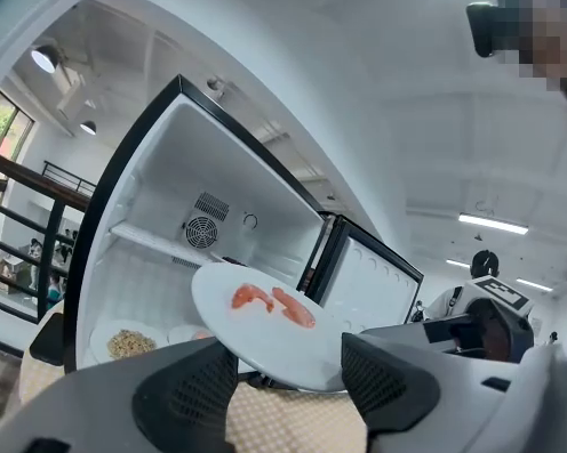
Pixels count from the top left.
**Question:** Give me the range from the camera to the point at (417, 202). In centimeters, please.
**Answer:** 337.6 centimeters

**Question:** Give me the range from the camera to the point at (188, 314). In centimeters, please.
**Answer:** 41.0 centimeters

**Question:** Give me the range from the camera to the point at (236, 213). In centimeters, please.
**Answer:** 49.4 centimeters

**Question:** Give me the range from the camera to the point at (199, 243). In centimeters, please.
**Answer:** 42.1 centimeters

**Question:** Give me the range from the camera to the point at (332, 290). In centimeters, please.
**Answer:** 36.4 centimeters

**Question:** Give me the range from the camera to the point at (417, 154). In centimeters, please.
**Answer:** 254.1 centimeters

